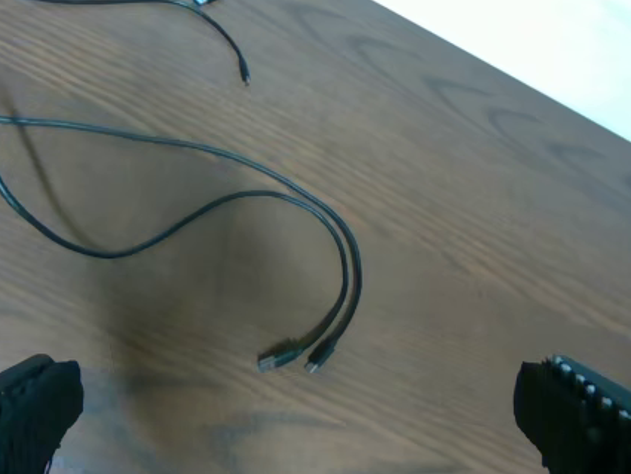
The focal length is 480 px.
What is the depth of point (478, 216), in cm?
53.7
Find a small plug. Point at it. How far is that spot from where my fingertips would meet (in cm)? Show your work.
Where the fingertips would meet: at (297, 383), depth: about 9.5 cm
Small plug: at (287, 351), depth: about 38.2 cm
Forward = object depth - fingertip depth = 38.2 - 9.5 = 28.7 cm
Right of the fingertips: about -1.1 cm
Down from the fingertips: about 7.6 cm
Distance = sqrt(forward^2 + right^2 + down^2) = sqrt(28.7^2 + (-1.1)^2 + 7.6^2) = 29.7 cm
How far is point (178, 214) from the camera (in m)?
0.40
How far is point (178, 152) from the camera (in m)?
0.43
